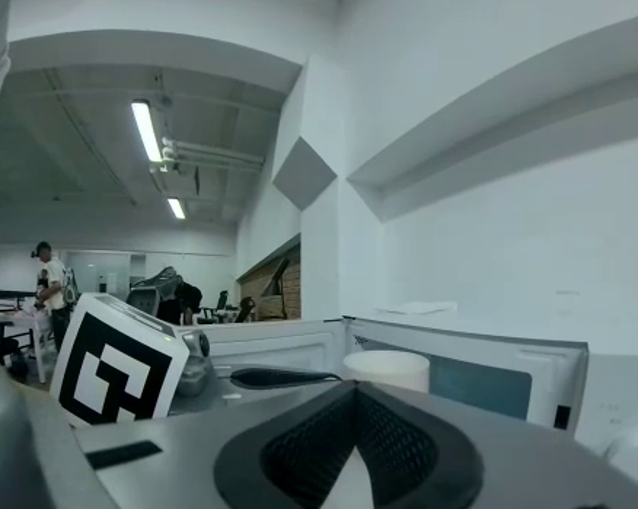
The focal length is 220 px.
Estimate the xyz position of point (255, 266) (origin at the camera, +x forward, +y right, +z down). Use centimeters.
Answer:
(299.5, -85.7, 15.9)

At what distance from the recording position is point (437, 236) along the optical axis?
1.978 feet

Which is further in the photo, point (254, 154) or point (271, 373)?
point (254, 154)

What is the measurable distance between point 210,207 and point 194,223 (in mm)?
604

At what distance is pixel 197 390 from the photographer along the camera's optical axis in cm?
11.7

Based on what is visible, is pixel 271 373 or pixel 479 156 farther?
pixel 479 156

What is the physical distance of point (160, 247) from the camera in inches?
188.22

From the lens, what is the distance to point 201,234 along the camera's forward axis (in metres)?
5.123

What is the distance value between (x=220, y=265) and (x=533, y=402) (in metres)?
5.600

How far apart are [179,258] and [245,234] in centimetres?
219.8

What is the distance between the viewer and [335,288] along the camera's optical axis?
29.99 inches

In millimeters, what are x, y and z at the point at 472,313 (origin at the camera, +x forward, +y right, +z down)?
(471, 397, 151)

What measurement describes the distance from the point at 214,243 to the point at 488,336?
5.683 metres

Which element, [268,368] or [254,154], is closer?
[268,368]

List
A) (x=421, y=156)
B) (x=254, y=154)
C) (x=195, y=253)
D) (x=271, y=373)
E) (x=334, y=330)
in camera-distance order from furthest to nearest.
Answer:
1. (x=195, y=253)
2. (x=254, y=154)
3. (x=421, y=156)
4. (x=334, y=330)
5. (x=271, y=373)

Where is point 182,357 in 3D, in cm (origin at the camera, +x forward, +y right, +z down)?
(9.7, -6.9, 4.8)

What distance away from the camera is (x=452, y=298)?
53.4cm

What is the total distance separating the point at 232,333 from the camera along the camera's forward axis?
0.973 feet

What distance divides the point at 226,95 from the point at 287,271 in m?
2.079

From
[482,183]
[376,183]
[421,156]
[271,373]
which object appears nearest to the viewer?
[271,373]

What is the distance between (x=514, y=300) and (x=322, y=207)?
0.758m

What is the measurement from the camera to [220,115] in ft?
8.448

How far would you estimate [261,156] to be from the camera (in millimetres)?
3057
